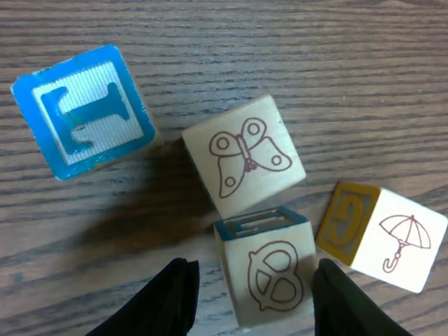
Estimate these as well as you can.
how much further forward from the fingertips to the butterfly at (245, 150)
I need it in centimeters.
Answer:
1.4 cm
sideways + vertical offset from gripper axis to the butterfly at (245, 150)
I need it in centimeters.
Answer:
right: 0.1 cm, up: 3.7 cm
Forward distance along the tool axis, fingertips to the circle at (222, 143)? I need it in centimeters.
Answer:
1.4 cm
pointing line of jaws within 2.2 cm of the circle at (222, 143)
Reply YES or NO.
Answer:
NO
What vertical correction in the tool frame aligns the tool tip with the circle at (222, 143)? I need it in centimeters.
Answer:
up: 3.9 cm
